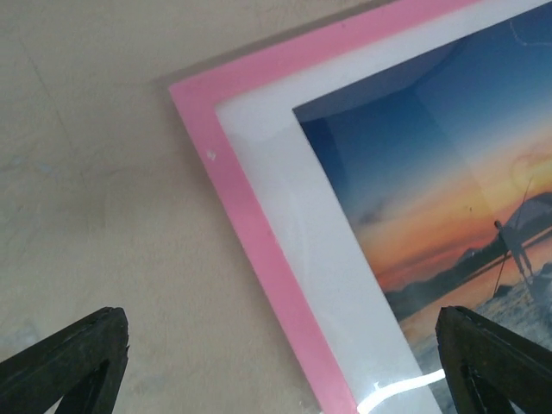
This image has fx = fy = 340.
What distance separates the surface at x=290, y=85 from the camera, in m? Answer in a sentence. The depth of the surface at x=290, y=85 is 0.227 metres.
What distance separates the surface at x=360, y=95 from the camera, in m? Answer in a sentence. The depth of the surface at x=360, y=95 is 0.235 metres.
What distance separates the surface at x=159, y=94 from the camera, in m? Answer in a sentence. The depth of the surface at x=159, y=94 is 0.224 metres.
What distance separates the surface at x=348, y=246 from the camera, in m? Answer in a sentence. The depth of the surface at x=348, y=246 is 0.220 metres.
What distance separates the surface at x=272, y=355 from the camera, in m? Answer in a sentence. The depth of the surface at x=272, y=355 is 0.215 metres.
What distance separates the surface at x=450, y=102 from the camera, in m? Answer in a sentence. The depth of the surface at x=450, y=102 is 0.245 metres.
